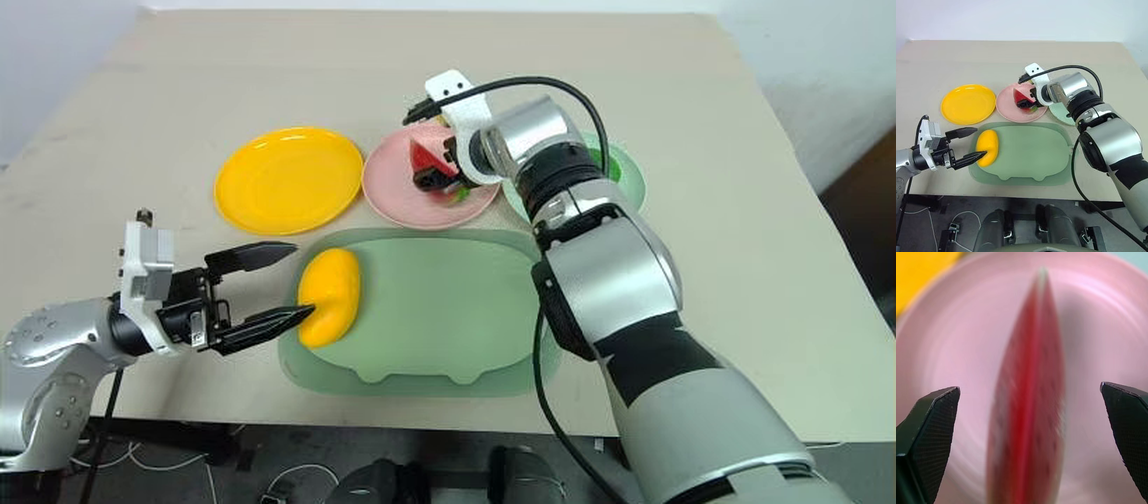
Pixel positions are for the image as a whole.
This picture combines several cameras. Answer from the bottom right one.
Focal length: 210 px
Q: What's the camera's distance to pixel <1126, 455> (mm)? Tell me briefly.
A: The distance from the camera to pixel <1126, 455> is 84mm.
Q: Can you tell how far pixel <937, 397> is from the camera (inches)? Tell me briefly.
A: From the viewpoint of this photo, pixel <937, 397> is 3.1in away.
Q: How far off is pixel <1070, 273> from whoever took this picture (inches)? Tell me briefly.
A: Along the camera's viewing axis, pixel <1070, 273> is 6.6in out.
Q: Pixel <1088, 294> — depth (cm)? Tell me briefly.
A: The estimated depth of pixel <1088, 294> from the camera is 16.6cm.
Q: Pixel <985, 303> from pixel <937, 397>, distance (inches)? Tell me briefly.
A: The 3D distance between pixel <985, 303> and pixel <937, 397> comes to 4.4in.
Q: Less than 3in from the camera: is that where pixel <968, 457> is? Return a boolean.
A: false
